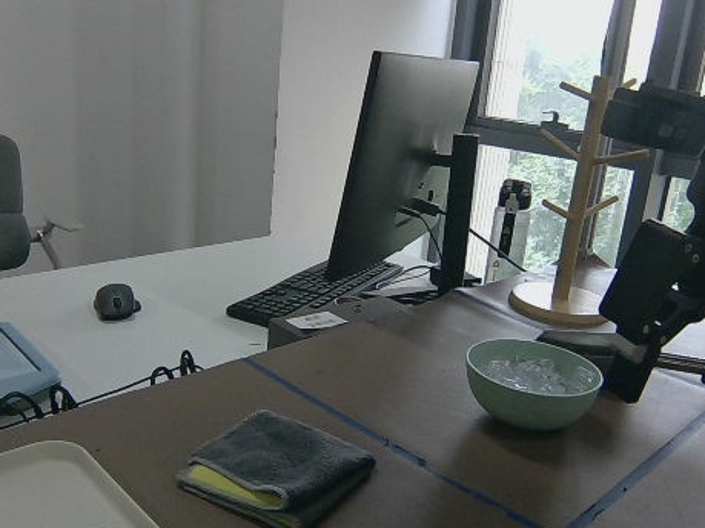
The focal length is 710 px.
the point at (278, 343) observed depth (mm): 1029
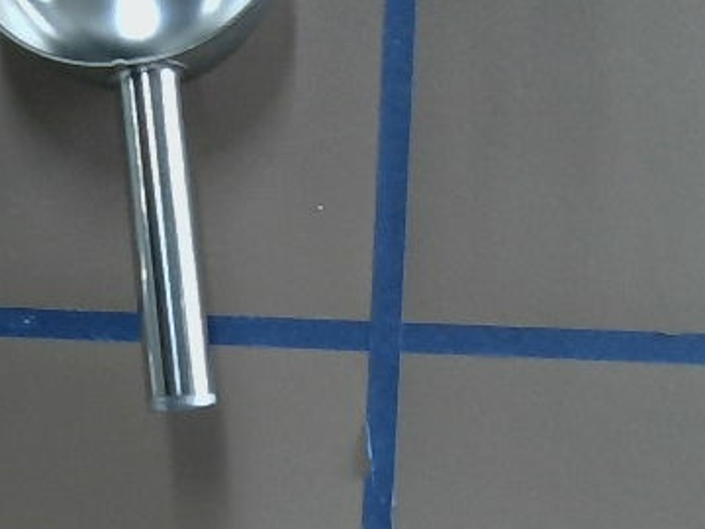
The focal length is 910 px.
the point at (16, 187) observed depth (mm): 289
